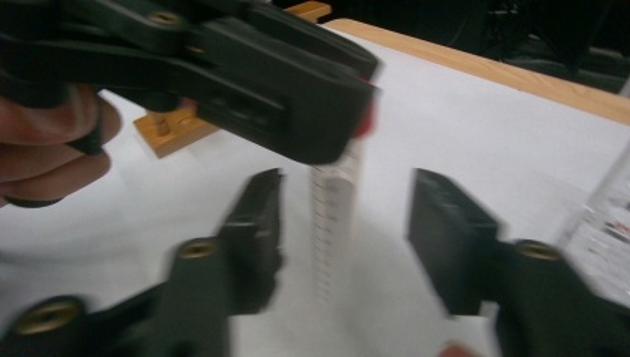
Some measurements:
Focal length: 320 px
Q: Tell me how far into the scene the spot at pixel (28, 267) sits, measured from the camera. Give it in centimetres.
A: About 24.2 centimetres from the camera.
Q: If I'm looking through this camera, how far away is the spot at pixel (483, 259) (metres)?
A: It's roughly 0.088 metres from the lens.
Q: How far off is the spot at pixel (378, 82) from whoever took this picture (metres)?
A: Depth: 0.401 metres.
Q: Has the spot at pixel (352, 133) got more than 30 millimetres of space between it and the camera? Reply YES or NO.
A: YES.
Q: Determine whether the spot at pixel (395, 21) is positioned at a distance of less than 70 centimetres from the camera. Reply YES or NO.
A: NO.
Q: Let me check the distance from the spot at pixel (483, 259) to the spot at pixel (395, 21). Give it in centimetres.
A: roughly 158.8 centimetres
